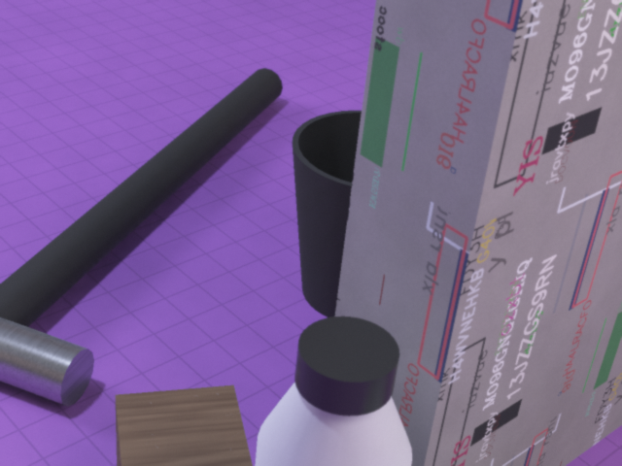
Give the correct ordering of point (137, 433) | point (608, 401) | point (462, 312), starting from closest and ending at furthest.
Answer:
point (462, 312)
point (137, 433)
point (608, 401)

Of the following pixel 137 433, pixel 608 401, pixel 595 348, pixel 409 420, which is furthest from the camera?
pixel 608 401

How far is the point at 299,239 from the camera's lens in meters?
0.516

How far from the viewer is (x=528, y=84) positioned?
279 mm

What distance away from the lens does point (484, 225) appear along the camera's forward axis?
300mm

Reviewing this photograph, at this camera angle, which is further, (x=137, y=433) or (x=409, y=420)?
(x=137, y=433)

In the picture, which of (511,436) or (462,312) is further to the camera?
(511,436)

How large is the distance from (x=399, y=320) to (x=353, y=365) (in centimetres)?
5.1

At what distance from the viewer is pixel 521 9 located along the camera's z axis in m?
0.260

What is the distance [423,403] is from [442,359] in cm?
2.3

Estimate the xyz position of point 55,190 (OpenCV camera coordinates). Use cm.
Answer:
(-15.3, -2.5, 60.3)

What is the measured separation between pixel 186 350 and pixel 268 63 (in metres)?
0.353

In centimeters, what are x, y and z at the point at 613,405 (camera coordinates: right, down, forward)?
(13.6, 7.7, 45.2)

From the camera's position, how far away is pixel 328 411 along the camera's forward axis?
0.290 m

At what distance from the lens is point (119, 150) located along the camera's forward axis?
0.650m

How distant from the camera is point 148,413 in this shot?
0.386 meters

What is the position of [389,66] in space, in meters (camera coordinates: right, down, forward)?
(0.024, -0.050, 0.303)

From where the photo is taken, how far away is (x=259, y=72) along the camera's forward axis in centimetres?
71.0

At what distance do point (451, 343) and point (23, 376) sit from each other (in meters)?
0.211

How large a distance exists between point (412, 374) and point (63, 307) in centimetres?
23.4

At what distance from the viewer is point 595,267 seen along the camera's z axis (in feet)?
1.206

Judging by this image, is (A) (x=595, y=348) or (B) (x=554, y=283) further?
(A) (x=595, y=348)

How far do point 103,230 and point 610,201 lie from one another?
282 mm
